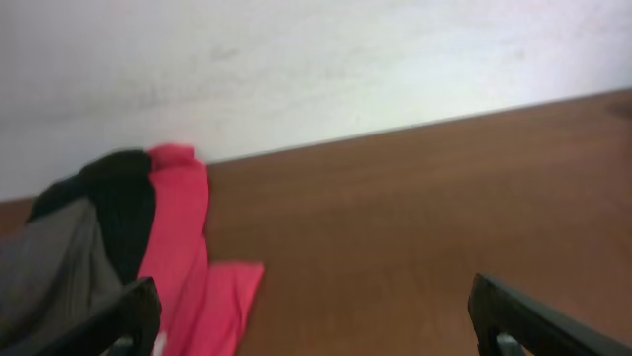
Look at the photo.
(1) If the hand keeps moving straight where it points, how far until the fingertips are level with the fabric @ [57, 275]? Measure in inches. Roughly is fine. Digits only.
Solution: 8
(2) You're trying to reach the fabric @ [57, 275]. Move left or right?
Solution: left
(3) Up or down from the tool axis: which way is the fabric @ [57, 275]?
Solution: down
